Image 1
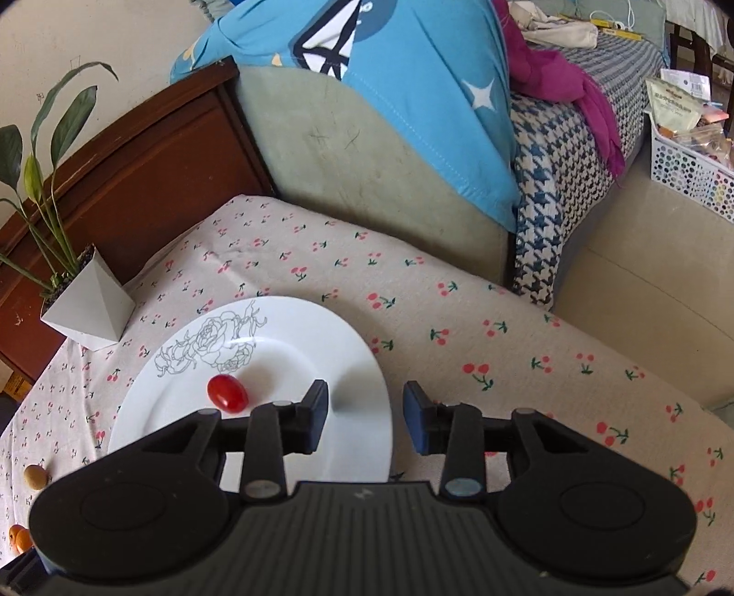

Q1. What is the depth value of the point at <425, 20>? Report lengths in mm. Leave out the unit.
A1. 141

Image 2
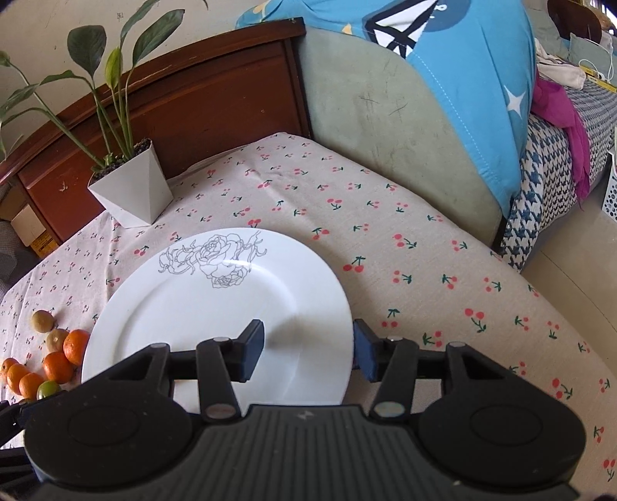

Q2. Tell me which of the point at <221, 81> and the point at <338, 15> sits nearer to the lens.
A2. point at <338, 15>

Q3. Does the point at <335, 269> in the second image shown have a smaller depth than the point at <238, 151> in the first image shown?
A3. Yes

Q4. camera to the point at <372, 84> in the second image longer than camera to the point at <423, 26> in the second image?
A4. Yes

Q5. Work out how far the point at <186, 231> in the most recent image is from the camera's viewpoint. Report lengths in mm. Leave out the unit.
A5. 278

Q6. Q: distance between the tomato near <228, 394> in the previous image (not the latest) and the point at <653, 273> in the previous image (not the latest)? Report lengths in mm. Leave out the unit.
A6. 760

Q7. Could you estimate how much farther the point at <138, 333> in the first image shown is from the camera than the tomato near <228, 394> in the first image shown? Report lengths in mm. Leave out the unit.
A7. 104

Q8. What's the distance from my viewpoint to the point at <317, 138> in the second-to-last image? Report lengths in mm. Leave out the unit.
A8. 294

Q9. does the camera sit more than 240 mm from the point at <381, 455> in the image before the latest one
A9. No

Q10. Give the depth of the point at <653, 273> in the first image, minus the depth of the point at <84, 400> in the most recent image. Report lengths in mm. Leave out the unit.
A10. 462

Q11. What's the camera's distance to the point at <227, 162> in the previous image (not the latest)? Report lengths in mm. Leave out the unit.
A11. 379

